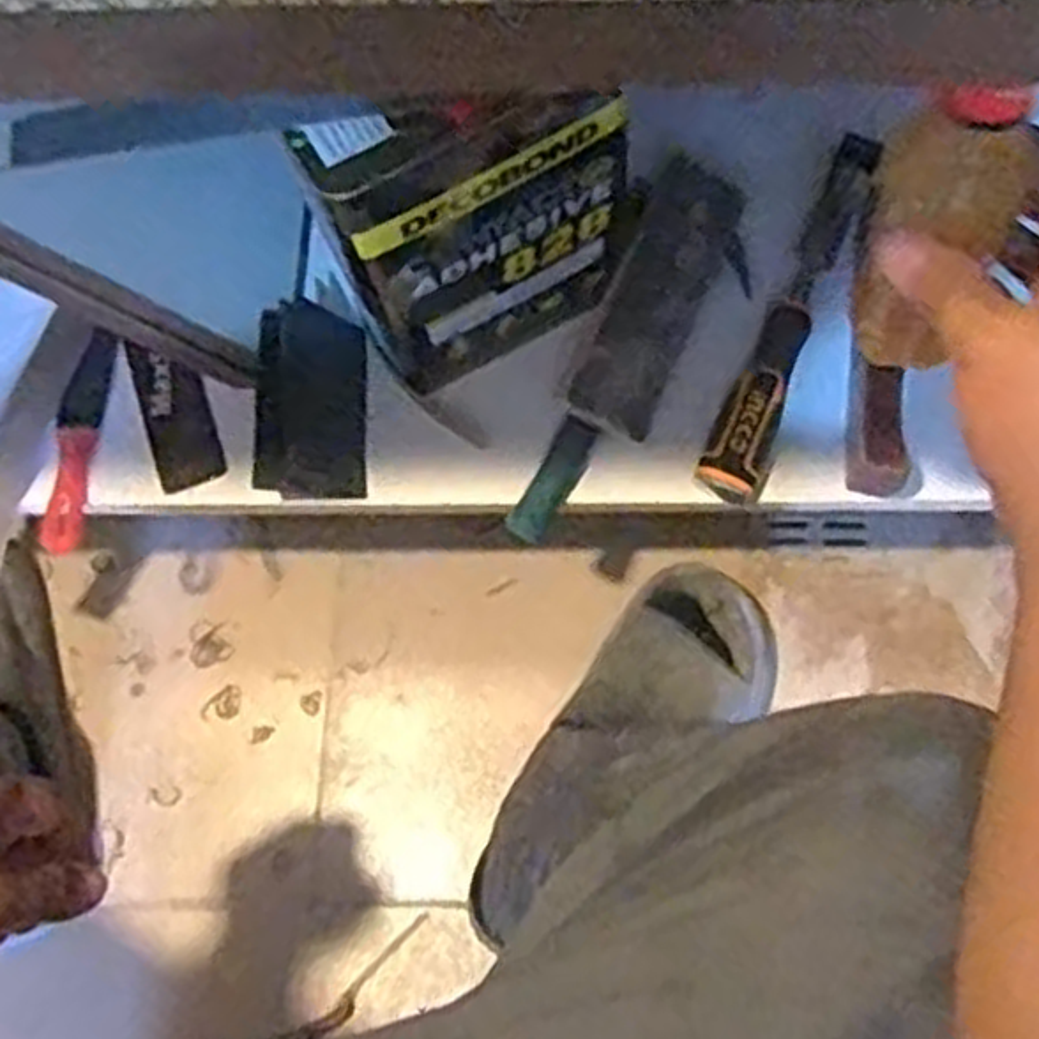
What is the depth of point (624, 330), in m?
0.73
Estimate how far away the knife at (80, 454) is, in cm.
76.4
